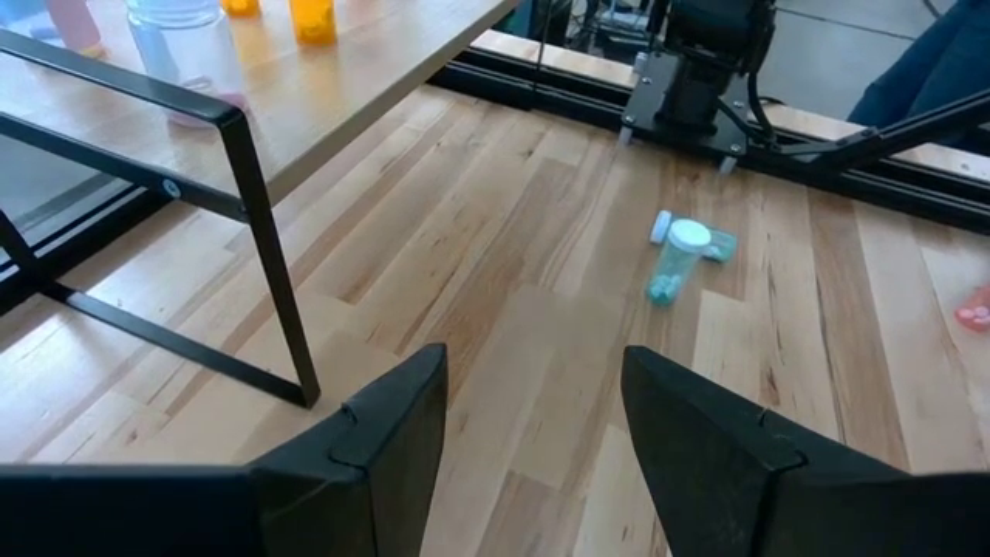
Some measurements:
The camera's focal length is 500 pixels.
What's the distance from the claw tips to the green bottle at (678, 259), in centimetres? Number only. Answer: 25.8
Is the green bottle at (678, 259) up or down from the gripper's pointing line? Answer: down
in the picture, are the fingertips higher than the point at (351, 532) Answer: yes
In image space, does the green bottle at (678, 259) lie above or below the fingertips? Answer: above
